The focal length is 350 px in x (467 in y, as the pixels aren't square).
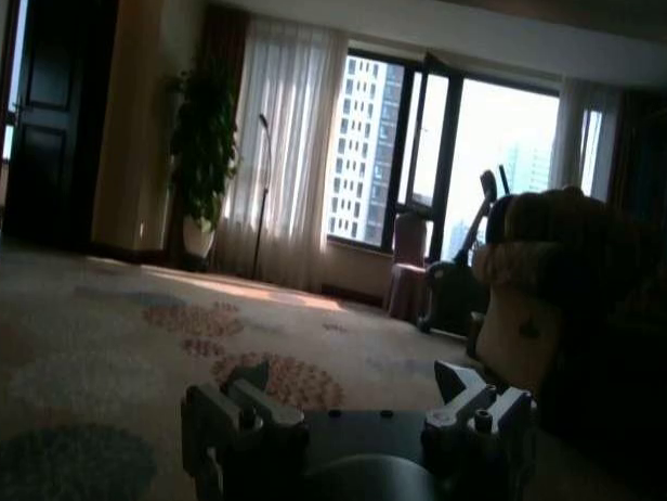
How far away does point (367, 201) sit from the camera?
4.371 meters

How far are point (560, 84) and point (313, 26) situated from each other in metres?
2.964

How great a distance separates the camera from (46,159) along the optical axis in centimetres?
320.6

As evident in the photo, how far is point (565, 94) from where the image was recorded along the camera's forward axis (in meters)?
4.079

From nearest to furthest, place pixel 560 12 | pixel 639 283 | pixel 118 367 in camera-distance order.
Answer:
pixel 118 367, pixel 639 283, pixel 560 12

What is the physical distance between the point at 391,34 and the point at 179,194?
270.0 cm

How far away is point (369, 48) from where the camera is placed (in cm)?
431.5

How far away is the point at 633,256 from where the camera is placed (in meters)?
2.090

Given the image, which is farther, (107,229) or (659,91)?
(659,91)

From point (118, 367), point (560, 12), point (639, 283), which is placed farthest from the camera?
point (560, 12)

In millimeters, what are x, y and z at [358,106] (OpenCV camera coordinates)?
(315, -1343, 4405)

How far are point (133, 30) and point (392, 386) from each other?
3.343m

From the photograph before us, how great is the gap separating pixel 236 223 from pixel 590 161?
4.212 metres

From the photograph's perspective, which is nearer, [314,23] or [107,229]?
[107,229]

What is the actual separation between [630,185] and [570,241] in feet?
8.306

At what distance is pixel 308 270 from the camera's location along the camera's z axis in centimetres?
412.5

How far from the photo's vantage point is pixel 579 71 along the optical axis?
3693 millimetres

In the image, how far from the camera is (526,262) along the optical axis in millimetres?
1691

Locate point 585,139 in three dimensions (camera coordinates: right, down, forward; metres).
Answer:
(2.928, -0.967, 4.072)

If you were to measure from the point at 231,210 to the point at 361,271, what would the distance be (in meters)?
1.651

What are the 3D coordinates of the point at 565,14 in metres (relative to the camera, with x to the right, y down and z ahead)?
(2.013, -1.530, 3.040)

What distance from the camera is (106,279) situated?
2490 mm

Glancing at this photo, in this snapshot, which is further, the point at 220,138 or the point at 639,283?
the point at 220,138
